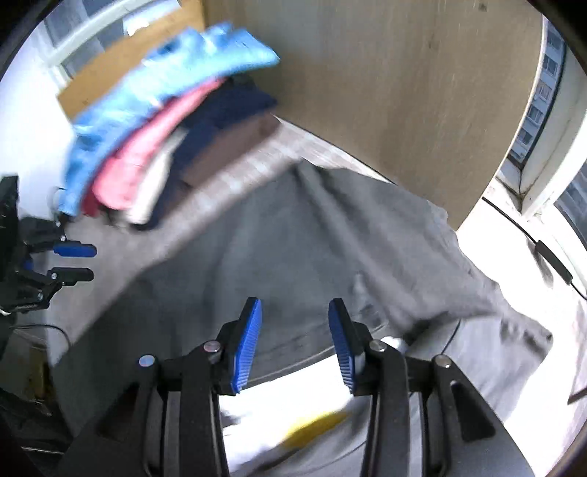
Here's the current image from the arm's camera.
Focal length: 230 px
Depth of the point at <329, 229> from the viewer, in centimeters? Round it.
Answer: About 21 centimeters from the camera.
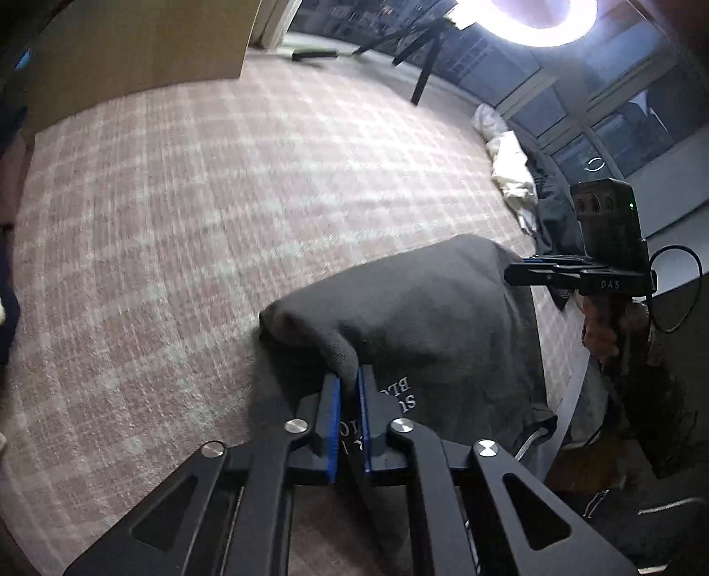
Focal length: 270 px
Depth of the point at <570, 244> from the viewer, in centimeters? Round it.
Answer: About 36 centimeters from the camera.
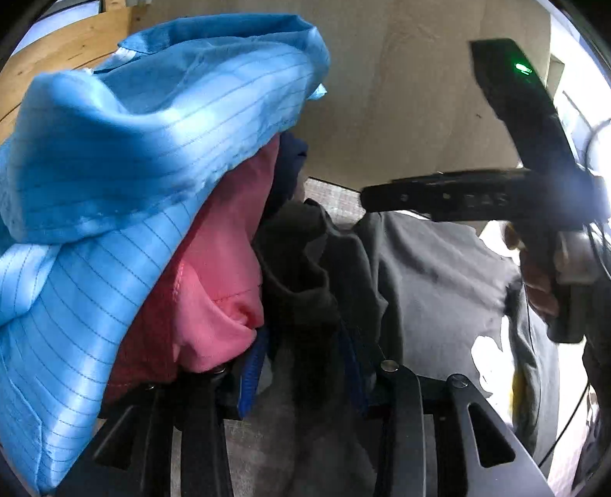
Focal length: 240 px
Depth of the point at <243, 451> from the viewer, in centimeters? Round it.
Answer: About 11 centimeters from the camera.
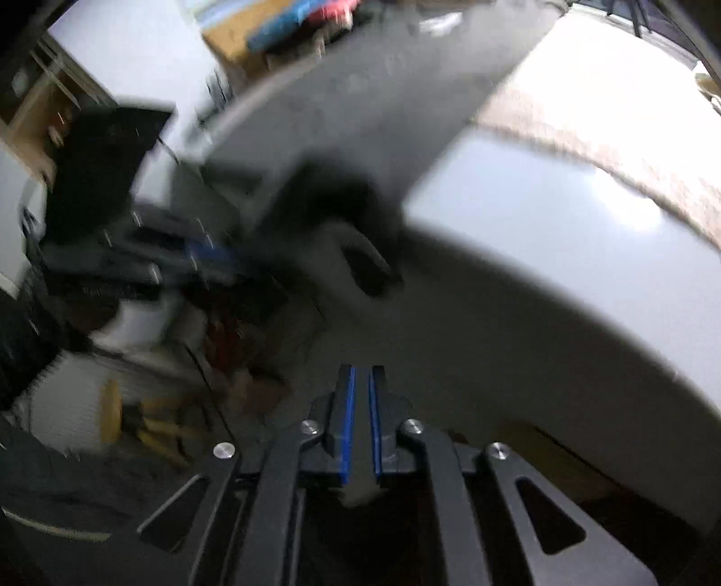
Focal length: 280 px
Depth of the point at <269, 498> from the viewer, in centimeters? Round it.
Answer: About 5 centimeters from the camera.
